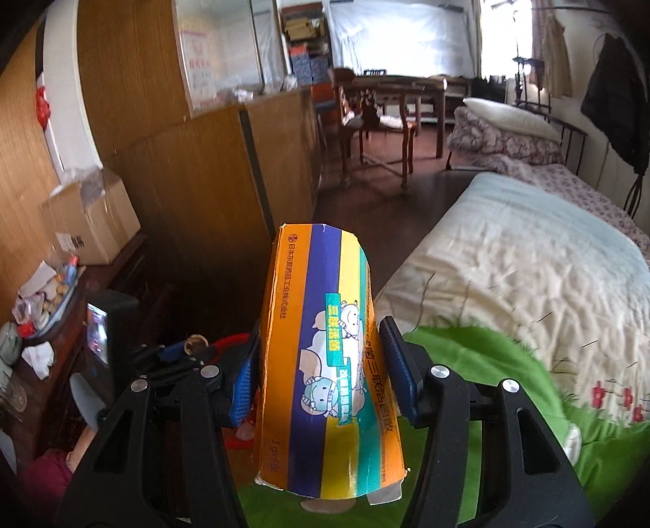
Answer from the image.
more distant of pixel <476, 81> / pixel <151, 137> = Pixel <476, 81>
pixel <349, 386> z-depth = 8 cm
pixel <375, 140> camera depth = 251 cm
